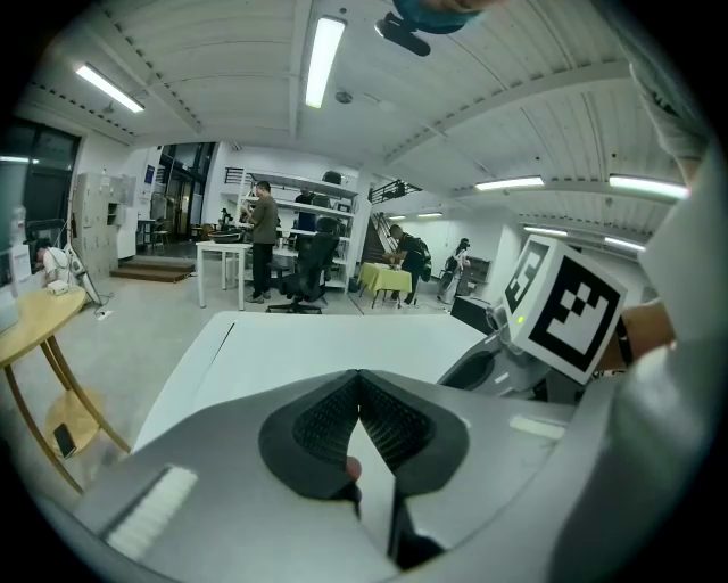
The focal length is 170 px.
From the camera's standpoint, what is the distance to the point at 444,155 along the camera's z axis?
245.1 cm

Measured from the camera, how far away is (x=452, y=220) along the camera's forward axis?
195.77 inches

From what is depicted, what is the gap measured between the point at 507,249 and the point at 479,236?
3.020 feet

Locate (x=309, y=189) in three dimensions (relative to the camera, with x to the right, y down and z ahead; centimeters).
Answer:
(-91.7, -184.5, 286.5)

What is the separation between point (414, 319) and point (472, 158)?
11.405ft

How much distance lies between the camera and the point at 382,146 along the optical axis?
2677 millimetres

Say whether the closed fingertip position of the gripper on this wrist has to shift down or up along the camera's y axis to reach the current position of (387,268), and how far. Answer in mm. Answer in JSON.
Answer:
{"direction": "up", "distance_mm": 388}

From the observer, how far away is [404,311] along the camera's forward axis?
2858 mm

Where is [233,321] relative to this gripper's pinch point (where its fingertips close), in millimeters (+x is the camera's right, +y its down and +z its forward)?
(-246, 9, 169)

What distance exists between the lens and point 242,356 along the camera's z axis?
8.28 inches

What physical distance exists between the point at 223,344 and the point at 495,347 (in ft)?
1.152

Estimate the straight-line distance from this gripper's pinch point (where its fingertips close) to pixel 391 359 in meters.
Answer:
0.193

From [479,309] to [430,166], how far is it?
383.9 cm

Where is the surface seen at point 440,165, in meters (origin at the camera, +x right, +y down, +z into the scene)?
(1.648, -2.491, 2.835)

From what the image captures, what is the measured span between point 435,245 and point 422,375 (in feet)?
20.032

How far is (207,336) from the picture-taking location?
0.221 meters

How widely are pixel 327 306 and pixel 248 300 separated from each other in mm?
1099

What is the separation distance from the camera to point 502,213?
361.4 cm

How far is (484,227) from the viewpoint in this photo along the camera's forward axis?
410.1 cm

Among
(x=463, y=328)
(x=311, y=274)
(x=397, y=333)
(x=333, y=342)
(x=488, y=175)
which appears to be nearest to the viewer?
(x=333, y=342)

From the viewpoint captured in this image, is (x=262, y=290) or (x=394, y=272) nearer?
(x=262, y=290)

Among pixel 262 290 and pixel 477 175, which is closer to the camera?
pixel 262 290

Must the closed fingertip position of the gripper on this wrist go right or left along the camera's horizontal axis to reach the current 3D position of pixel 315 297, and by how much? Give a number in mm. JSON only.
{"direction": "left", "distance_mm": 452}

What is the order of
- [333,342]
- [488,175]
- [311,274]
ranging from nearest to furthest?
[333,342] → [311,274] → [488,175]

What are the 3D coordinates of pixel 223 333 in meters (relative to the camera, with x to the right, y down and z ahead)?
(-0.231, 0.076, 0.242)

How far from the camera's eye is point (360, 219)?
3179mm

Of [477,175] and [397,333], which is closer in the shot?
[397,333]
